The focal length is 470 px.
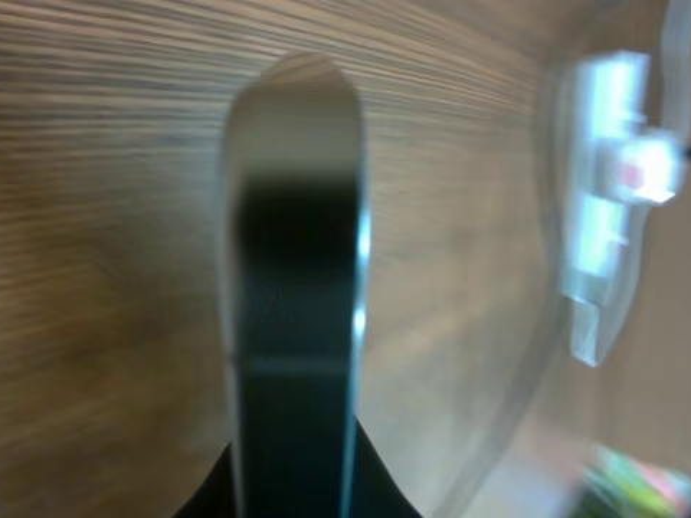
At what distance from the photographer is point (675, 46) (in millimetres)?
590

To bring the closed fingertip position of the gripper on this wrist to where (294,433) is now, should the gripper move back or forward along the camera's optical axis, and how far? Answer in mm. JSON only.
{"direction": "back", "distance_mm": 39}

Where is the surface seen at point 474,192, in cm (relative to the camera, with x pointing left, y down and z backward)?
(-6.5, -3.4, -24.4)

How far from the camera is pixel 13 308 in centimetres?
9.1

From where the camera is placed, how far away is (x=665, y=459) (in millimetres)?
725

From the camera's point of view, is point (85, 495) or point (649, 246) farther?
point (649, 246)

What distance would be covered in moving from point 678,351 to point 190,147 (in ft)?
2.583

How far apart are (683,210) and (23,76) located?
2.609ft

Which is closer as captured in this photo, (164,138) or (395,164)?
(164,138)

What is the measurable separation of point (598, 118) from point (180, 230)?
0.353 meters

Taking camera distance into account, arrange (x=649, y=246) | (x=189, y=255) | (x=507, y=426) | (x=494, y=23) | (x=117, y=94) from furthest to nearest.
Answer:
(x=649, y=246) > (x=507, y=426) > (x=494, y=23) > (x=189, y=255) > (x=117, y=94)

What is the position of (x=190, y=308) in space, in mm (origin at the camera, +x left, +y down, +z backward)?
(42, 14, -124)

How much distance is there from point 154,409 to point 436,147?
15.4 centimetres

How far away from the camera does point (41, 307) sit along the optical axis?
95 millimetres

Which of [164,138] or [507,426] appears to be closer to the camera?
[164,138]

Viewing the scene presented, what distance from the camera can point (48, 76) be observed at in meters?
0.089

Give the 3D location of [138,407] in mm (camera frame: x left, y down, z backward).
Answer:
(54, 39, -117)

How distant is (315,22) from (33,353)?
4.69 inches

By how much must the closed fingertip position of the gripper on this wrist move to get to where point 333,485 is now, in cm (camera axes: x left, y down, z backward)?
(-0.7, -0.5, 3.5)

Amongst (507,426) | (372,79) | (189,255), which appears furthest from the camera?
(507,426)

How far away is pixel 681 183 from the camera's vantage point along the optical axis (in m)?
0.679

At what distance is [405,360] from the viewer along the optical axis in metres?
0.219

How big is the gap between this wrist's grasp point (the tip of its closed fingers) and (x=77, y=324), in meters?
0.056

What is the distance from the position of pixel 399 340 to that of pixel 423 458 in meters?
0.085

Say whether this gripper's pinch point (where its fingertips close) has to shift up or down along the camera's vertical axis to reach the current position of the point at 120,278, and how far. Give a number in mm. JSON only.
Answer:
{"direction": "up", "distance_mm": 29}

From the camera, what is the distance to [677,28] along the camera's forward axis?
0.574 metres

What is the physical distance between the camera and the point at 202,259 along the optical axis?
0.124 metres
